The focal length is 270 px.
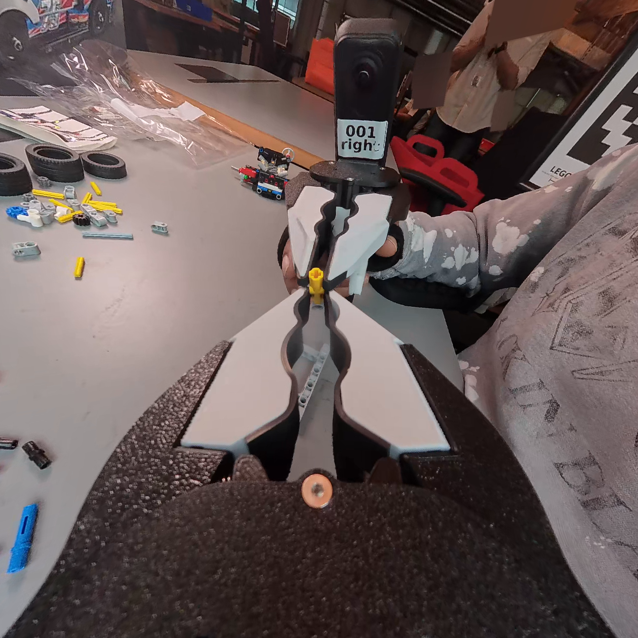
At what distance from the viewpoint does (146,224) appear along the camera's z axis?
0.968ft

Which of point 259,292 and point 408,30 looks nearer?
point 259,292

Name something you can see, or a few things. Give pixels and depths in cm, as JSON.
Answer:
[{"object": "small built assembly", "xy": [271, 176], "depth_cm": 43.0}, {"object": "yellow pin", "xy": [315, 280], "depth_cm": 13.2}]

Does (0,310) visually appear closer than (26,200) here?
Yes

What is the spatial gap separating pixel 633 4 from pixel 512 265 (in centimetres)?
644.6

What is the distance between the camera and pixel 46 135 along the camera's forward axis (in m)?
0.319

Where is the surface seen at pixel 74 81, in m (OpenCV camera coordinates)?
(-0.369, -0.360, 0.405)

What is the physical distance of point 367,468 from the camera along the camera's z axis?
0.244 feet

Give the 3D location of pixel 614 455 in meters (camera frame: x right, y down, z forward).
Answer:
(0.191, 0.088, 0.173)

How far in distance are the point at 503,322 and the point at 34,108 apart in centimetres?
65.8

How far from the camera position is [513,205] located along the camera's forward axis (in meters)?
0.339

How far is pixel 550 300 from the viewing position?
9.88 inches

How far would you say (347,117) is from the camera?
0.207 meters

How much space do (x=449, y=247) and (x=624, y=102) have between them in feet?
1.709

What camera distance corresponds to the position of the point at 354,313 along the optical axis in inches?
4.42

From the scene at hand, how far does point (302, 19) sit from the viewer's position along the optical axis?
13.846 ft

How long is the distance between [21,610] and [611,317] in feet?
1.219

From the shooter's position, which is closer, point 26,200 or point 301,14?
point 26,200
